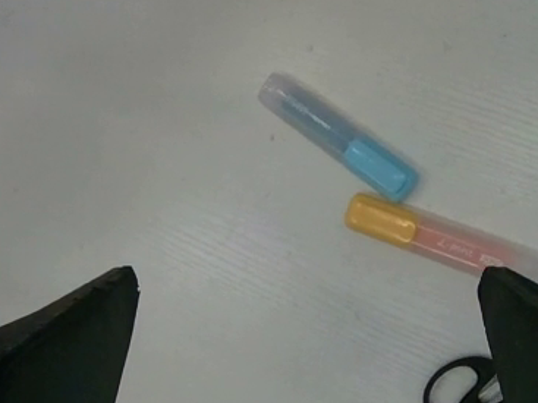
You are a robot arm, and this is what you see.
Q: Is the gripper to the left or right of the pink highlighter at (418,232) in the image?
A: Left.
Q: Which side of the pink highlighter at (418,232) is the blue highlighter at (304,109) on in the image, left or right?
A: Left.
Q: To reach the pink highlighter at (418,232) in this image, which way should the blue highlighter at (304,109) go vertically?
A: Down.
